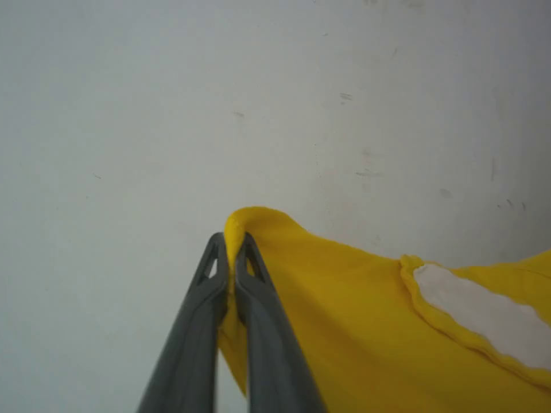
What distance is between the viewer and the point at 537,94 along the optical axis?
330 millimetres

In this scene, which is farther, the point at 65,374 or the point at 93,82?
the point at 65,374

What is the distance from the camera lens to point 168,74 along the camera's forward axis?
0.31 meters

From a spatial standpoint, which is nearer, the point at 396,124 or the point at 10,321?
the point at 396,124

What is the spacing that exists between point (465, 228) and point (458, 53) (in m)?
0.20

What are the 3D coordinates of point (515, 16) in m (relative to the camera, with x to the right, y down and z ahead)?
(0.252, -0.199, 0.307)

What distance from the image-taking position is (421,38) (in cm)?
31.1

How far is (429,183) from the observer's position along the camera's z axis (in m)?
0.36

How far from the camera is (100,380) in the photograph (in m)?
0.42

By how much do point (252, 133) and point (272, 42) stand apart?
0.10 m

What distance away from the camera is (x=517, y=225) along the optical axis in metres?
0.38

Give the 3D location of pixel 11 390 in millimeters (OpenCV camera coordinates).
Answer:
(-404, 286, 381)

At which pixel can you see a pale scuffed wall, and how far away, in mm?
[47,114], 335 mm

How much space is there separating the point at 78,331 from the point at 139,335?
92 millimetres

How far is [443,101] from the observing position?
13.00 inches

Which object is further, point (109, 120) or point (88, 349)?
point (88, 349)

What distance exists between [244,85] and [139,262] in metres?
0.28

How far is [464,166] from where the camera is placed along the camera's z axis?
35.2 cm
